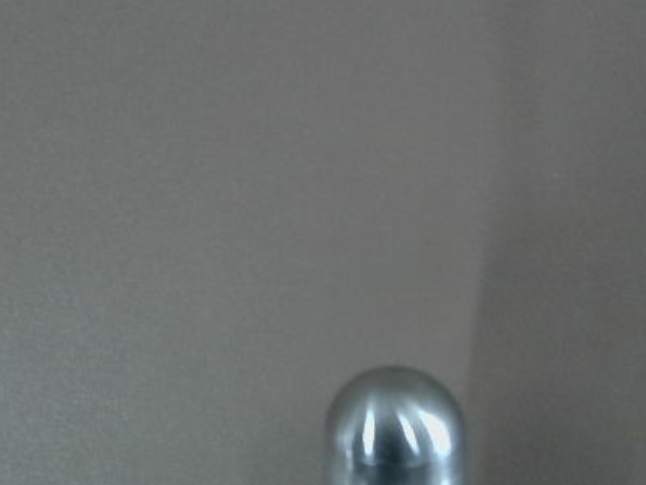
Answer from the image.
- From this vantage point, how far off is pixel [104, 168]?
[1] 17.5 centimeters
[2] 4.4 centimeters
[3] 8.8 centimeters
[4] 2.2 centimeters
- 1
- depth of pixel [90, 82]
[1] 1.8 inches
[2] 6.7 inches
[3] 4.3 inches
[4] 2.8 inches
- 2
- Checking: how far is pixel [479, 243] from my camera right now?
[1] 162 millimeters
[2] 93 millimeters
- 1
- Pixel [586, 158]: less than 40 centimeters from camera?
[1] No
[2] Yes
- 2
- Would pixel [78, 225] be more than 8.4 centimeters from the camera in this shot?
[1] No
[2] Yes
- 2
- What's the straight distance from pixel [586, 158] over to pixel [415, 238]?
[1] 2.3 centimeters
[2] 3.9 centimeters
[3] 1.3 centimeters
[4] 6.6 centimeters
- 2
